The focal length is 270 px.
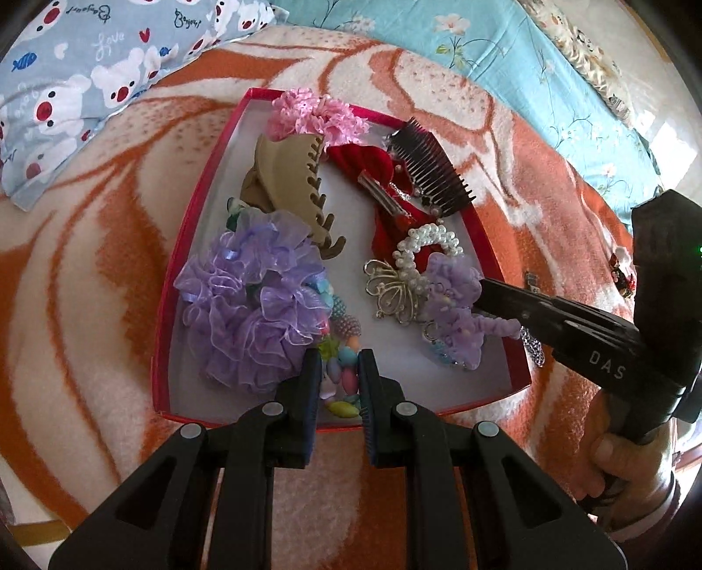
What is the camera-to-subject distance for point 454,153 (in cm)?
31.4

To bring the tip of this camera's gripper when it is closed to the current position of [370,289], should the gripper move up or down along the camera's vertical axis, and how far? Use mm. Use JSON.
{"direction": "up", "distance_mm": 34}

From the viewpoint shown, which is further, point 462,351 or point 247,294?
point 462,351

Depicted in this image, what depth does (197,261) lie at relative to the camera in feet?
0.335

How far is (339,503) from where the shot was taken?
0.327ft

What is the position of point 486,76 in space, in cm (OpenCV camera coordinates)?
(30.2, -42.6, 35.8)

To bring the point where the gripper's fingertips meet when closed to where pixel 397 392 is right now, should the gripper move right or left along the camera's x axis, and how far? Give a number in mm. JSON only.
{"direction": "right", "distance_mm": 21}

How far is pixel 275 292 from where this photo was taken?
10.8 centimetres

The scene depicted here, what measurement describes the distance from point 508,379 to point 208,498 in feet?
0.618

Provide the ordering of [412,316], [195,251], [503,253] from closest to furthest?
[195,251], [412,316], [503,253]

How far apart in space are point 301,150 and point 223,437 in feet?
0.583

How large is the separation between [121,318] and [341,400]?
0.395 ft

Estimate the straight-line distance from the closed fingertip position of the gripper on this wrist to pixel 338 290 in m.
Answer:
0.042

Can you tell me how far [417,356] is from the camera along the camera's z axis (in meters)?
0.153

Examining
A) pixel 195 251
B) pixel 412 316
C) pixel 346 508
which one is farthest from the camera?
pixel 412 316

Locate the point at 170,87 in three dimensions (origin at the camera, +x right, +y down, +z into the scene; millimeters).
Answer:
(-210, -252, 222)

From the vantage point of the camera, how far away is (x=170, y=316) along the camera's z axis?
103 mm

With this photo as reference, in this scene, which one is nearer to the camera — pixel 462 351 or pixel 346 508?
pixel 346 508

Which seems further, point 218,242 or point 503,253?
point 503,253

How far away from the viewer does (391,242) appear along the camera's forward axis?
175 millimetres

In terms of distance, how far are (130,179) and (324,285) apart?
17.7 centimetres

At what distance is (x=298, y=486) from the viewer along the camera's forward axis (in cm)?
10.0

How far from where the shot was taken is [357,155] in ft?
0.679

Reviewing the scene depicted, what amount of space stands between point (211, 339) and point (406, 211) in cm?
15.4

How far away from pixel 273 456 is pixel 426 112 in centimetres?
44.5

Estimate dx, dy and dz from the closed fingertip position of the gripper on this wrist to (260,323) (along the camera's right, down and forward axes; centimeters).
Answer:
(-3.0, -2.1, -2.8)

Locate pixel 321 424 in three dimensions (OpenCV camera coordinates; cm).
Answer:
(-0.7, 6.1, 10.9)
